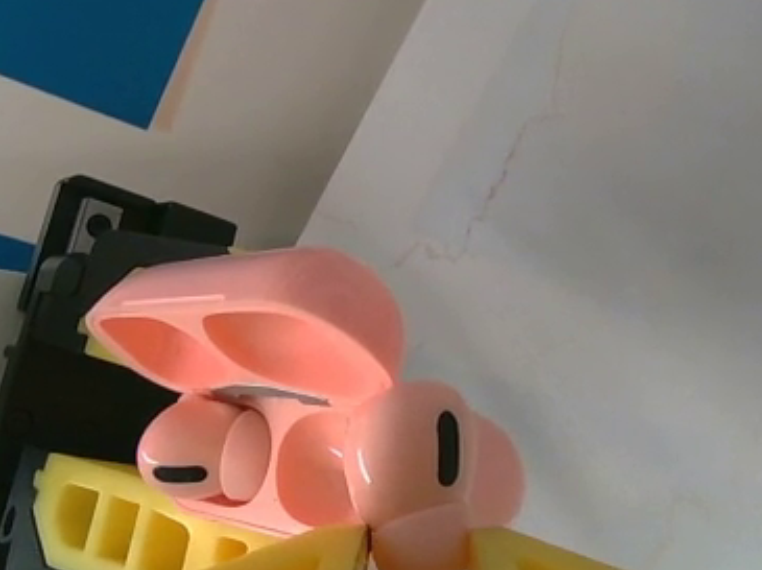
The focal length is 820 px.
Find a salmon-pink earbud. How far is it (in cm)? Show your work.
Pixel: (205, 447)
Opposite edges: (192, 497), (216, 402)
Span in pixels = sqrt((216 - 192)^2 + (497 - 402)^2) = 98 px
Real span: about 1.4 cm
Depth = focal length * real span / span in pixels = 820 * 1.4 / 98 = 11.7 cm
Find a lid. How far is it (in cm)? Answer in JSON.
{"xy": [289, 320], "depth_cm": 10.3}
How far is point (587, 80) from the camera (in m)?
0.408
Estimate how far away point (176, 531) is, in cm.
14.0
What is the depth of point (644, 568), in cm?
29.7
